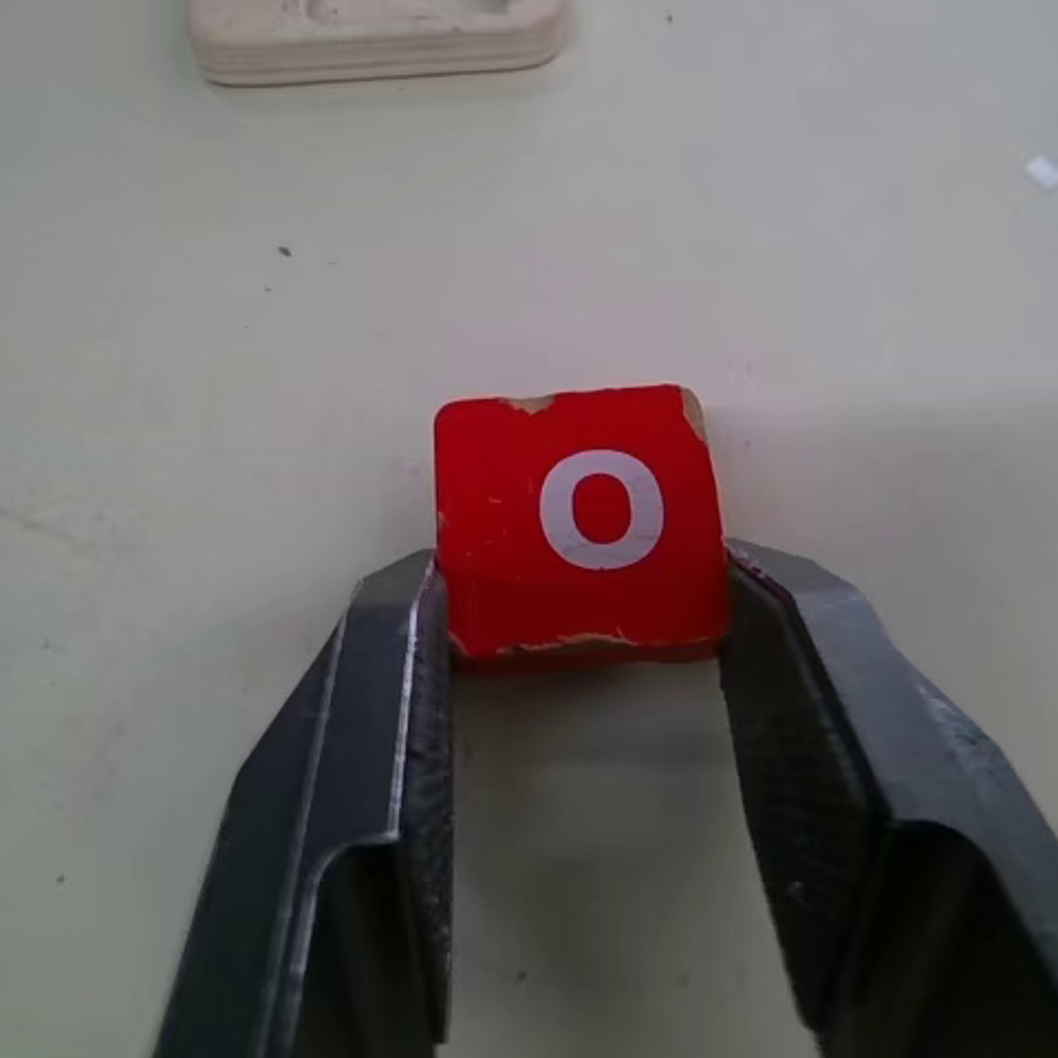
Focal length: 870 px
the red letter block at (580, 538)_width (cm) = 3.1
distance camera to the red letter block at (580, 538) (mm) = 95
